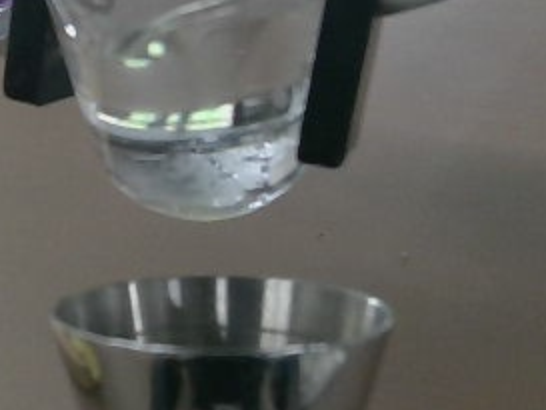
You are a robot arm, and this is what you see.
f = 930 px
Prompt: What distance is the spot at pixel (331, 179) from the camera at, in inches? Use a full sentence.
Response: The estimated depth of the spot at pixel (331, 179) from the camera is 25.6in.

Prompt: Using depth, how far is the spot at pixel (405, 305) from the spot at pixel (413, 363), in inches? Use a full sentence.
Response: Measured in 3D, the distance from the spot at pixel (405, 305) to the spot at pixel (413, 363) is 2.0in.

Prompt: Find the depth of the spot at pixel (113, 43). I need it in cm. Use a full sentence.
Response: The range from the camera to the spot at pixel (113, 43) is 15.0cm.

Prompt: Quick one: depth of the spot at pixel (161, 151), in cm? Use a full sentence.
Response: From where the picture was taken, the spot at pixel (161, 151) is about 15.8cm away.

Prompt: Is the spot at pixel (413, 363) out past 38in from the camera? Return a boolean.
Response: False

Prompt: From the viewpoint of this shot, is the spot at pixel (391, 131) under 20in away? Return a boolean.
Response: False

